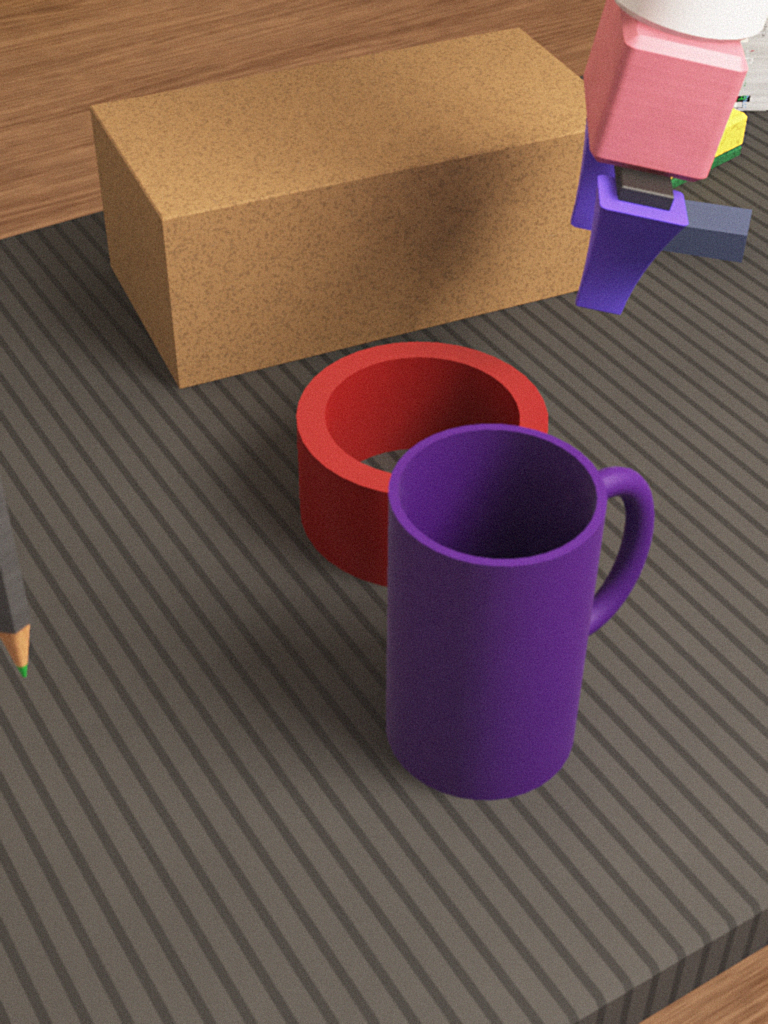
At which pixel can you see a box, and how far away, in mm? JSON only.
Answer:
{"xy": [343, 200], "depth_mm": 640}

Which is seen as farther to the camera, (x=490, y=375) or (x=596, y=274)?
(x=490, y=375)

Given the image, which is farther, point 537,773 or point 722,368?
point 722,368

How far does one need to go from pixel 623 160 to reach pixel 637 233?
0.086 feet

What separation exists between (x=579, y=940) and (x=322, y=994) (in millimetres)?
81

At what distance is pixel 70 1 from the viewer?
2.847 meters

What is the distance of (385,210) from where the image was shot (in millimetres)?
653

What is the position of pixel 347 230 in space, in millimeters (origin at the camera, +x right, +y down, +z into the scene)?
(-16, -123, 651)

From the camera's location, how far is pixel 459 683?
461 mm

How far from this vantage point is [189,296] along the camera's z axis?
0.638 m

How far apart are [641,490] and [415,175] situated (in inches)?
8.80

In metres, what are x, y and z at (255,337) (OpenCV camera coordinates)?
(-0.058, -0.078, 0.666)

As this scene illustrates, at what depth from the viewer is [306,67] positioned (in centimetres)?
71.7

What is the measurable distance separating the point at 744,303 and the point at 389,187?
194mm

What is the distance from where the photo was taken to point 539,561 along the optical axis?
0.427 meters

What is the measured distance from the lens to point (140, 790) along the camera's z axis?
0.499 meters

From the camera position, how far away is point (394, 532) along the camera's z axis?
1.468 feet
